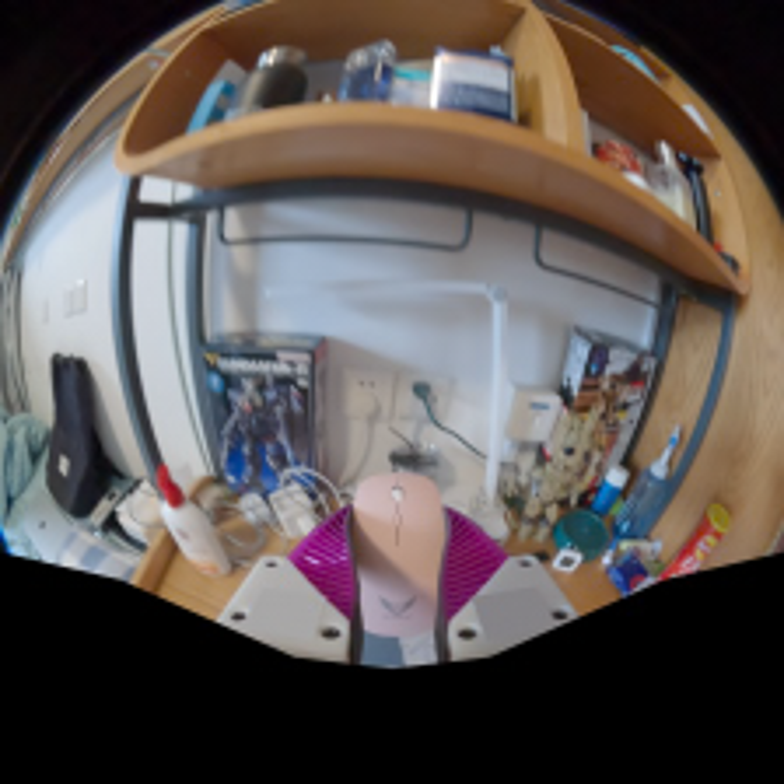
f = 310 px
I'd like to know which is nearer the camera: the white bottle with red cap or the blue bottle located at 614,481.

the white bottle with red cap

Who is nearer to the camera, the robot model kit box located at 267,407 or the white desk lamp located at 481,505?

the robot model kit box

